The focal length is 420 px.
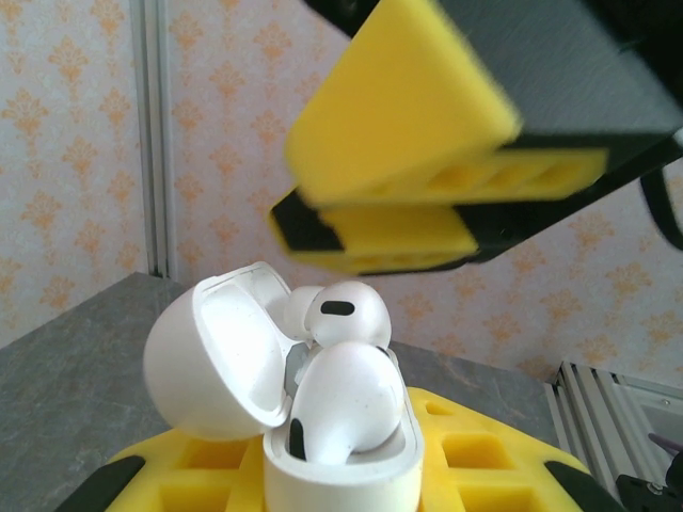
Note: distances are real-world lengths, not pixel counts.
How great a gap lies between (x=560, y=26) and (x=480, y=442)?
7.3 centimetres

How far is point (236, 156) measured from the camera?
2.264 ft

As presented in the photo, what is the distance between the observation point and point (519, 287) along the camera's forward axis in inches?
25.18

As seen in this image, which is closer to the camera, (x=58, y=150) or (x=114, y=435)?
(x=114, y=435)

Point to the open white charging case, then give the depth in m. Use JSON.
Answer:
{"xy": [342, 474], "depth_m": 0.049}

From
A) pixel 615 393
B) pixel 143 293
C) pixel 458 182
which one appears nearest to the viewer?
pixel 458 182

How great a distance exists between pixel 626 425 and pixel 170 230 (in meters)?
0.770

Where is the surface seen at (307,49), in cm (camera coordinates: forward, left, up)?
(59.8, 4.1, 29.7)

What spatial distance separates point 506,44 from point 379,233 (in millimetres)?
59

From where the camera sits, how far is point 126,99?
0.647 meters

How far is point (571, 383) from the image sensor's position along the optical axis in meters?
0.616

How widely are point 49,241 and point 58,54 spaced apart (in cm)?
24.3

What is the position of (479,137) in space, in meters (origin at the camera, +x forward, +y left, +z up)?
(0.064, -0.022, 0.018)

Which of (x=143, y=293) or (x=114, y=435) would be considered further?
(x=143, y=293)

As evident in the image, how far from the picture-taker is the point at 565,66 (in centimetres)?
7.0

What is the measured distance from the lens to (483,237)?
0.424ft

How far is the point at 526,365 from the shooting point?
0.684 m

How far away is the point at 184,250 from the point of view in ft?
2.589
